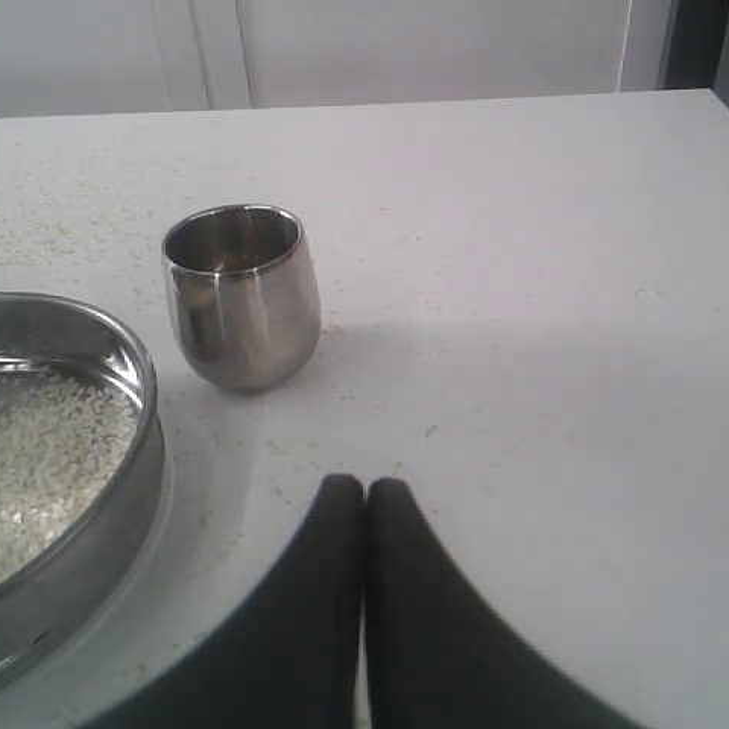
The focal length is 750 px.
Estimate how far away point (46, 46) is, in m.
0.939
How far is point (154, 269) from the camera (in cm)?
49.7
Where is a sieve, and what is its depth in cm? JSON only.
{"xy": [125, 501], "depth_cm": 29.0}
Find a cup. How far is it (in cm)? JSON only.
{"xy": [242, 296], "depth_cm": 35.1}
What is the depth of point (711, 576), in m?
0.289
